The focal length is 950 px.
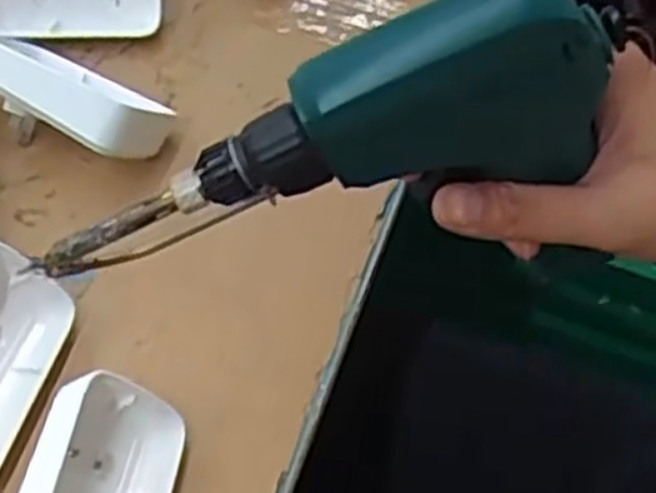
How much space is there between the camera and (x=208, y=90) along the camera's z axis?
0.494m

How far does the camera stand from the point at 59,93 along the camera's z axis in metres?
0.424

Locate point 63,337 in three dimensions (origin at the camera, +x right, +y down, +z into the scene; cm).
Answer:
(-11.6, 4.0, 41.0)

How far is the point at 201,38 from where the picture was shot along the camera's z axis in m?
0.511

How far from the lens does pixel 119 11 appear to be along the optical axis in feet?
1.677

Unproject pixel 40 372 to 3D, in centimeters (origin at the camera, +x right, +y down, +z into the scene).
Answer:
(-12.4, 5.4, 40.3)

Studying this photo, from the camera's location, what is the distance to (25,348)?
41.1cm

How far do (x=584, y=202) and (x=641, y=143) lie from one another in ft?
0.097

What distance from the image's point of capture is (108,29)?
516mm

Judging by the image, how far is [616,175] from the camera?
322 millimetres

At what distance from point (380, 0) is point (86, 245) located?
0.940 ft

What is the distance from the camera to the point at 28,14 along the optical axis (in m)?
0.506

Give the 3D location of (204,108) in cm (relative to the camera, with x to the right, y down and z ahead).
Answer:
(-6.5, -7.2, 48.8)

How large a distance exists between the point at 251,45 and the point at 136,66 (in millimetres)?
64

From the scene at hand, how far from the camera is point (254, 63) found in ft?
1.652

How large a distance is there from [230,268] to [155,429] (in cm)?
8.6

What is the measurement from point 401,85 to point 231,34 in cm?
26.9

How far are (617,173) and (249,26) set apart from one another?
259mm
